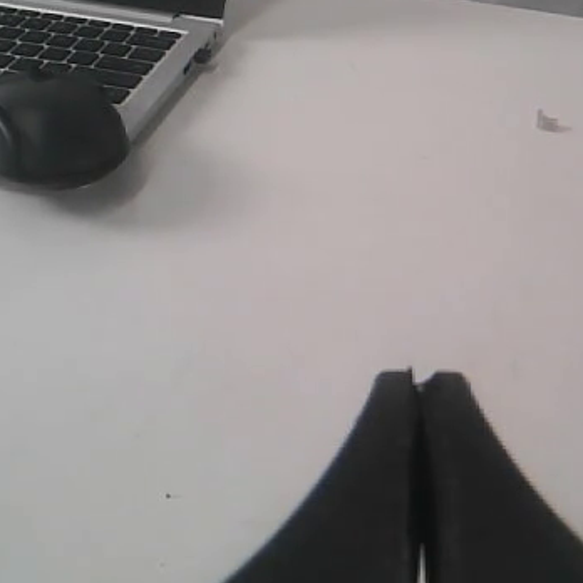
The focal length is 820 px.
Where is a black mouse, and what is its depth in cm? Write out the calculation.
Pixel: (52, 128)
Opposite edges: (44, 74), (63, 188)
Apparent size = √((63 − 44)² + (188 − 74)²) = 116 px
Actual size ≈ 5.9 cm
Depth = focal length × actual size ÷ apparent size = 820 × 5.9 ÷ 116 = 41.7 cm
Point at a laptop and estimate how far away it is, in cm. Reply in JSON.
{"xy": [42, 14], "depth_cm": 55.3}
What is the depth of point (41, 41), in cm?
52.3
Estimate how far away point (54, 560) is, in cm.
26.5
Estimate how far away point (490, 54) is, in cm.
62.5
